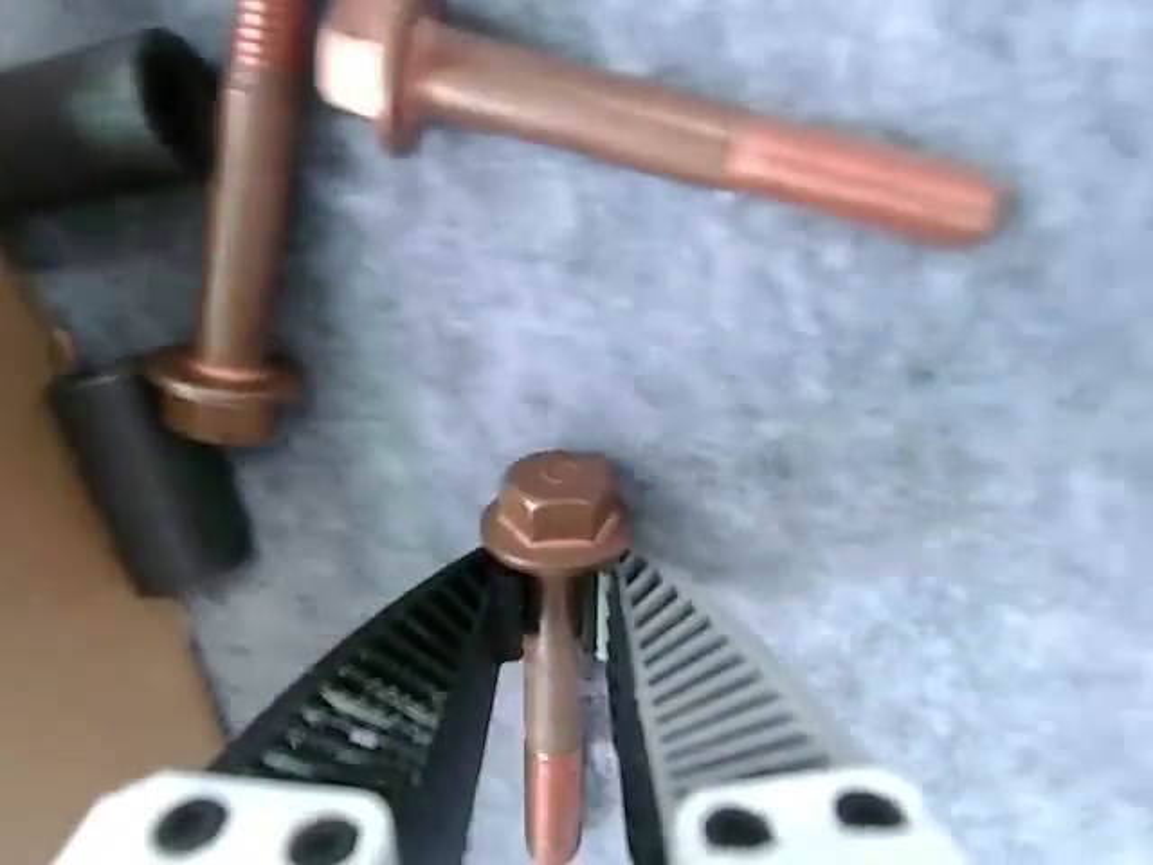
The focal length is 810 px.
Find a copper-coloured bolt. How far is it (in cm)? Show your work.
Position in the image: (399, 67)
Edge pixels: (318, 61), (951, 164)
Size in the image = √((951 - 318)² + (164 - 61)²) = 641 px
Physical size ≈ 7.0 cm
Depth = focal length · physical size / size in the image = 810 · 7.0 / 641 = 8.8 cm
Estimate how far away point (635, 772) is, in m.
0.091
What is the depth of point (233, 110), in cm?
9.7
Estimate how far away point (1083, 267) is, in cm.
9.4
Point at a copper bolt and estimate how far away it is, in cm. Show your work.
Position in the image: (222, 386)
Edge pixels: (223, 444), (231, 51)
Size in the image = √((231 - 223)² + (444 - 51)²) = 393 px
Physical size ≈ 4.8 cm
Depth = focal length · physical size / size in the image = 810 · 4.8 / 393 = 9.9 cm
